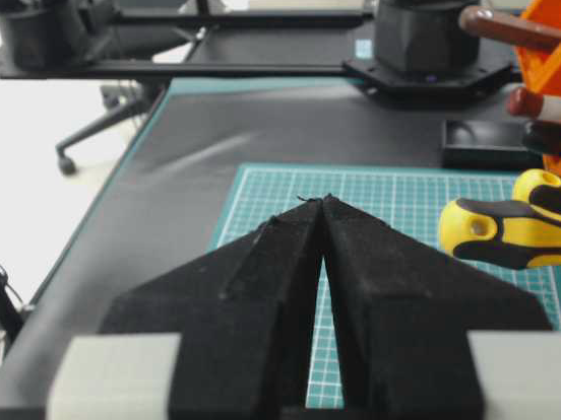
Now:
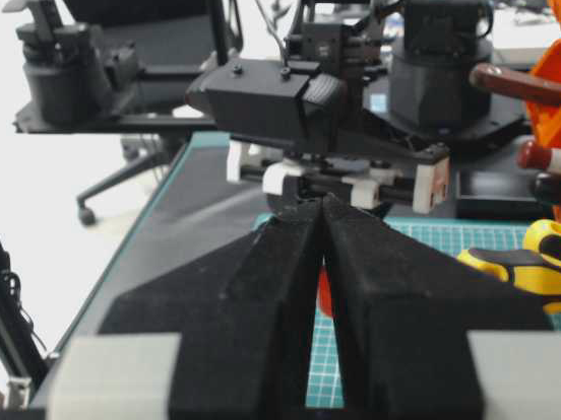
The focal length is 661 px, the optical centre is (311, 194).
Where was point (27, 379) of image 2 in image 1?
[2, 332]
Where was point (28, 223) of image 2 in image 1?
[7, 173]
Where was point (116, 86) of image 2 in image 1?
[91, 30]
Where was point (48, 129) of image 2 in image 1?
[20, 74]
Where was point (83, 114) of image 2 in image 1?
[56, 59]
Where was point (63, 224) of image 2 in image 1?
[43, 175]
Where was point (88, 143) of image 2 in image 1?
[67, 91]
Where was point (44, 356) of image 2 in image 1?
[19, 309]
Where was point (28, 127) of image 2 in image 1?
[0, 72]
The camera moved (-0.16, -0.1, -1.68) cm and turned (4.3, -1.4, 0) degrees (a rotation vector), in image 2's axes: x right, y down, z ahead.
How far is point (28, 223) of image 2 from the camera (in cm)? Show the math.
In image 1: (7, 173)
Lens distortion: small
Without the rotation = (7, 173) rotated by (-4.3, 1.4, 0) degrees = (26, 223)
Parallax in x = 26 - 28 = -2 px, too small to triangulate
Depth: about 194.4 cm
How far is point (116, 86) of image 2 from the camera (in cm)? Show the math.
In image 1: (91, 30)
Lens distortion: small
Without the rotation = (91, 30) rotated by (-4.3, 1.4, 0) degrees = (112, 83)
Parallax in x = 112 - 116 = -4 px, too small to triangulate
Depth: about 88.0 cm
